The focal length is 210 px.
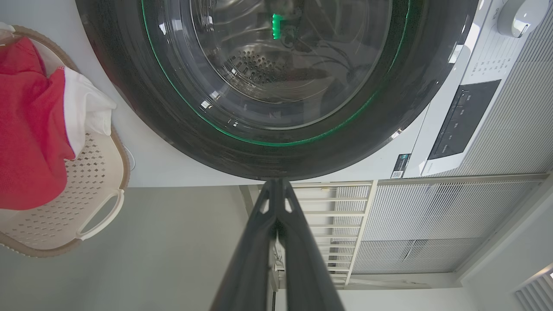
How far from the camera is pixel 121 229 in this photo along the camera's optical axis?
575 millimetres

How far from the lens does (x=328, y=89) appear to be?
35.5 centimetres

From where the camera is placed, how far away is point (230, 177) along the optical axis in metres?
0.482

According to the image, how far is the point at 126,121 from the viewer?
0.396m

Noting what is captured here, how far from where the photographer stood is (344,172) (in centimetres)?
45.6

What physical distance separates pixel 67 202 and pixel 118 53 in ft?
0.992

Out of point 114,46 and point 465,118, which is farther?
point 465,118

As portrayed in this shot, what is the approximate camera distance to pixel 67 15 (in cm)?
28.7

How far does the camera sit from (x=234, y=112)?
1.248 feet

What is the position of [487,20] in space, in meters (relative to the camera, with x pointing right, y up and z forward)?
(0.298, 0.185, 0.278)

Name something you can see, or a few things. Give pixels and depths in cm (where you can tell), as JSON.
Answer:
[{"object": "clothes", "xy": [30, 130]}, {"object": "washing machine door", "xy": [277, 65], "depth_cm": 35.6}, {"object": "basket", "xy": [99, 172], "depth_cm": 41.5}]

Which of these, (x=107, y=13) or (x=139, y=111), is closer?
(x=107, y=13)

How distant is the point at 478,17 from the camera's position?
0.273 metres

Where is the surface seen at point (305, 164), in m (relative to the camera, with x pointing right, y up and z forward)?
(0.054, -0.026, 0.390)

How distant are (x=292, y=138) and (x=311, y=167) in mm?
66

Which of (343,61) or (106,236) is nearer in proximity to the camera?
(343,61)

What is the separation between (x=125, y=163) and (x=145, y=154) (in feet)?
0.135

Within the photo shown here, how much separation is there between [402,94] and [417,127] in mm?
112
